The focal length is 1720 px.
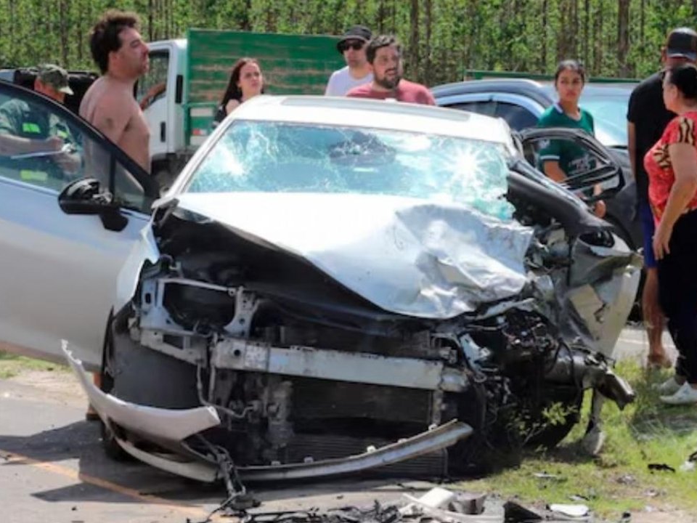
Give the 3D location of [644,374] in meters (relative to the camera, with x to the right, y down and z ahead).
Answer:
(1.65, 0.63, 9.63)

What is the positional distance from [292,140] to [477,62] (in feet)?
111

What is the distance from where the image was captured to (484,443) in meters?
7.16

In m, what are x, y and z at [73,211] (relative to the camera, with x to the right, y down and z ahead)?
(-1.34, -0.25, 8.36)

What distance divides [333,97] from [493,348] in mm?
2323

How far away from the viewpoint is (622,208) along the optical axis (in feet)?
43.0

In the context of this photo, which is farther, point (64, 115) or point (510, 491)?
point (64, 115)

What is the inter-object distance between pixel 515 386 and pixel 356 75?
18.1 feet

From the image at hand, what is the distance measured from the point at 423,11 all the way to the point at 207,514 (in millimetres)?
41500

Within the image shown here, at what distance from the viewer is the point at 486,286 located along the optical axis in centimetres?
721

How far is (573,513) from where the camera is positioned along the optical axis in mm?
6512

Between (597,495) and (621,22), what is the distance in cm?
2660

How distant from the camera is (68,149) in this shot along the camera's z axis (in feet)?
28.6

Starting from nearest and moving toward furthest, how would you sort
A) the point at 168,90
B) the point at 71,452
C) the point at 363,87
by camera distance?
the point at 71,452
the point at 363,87
the point at 168,90

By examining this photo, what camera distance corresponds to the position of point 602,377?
24.7 ft

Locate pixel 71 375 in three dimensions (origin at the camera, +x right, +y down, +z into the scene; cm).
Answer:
(-173, 71, 1068)

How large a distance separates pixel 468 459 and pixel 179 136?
13.1 meters

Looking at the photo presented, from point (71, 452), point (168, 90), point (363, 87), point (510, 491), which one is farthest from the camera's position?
point (168, 90)

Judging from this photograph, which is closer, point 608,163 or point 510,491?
point 510,491

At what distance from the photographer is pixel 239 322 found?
7.05 m

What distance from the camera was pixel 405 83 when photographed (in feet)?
36.2

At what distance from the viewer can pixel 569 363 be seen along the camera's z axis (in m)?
7.39

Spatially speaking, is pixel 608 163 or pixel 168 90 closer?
pixel 608 163
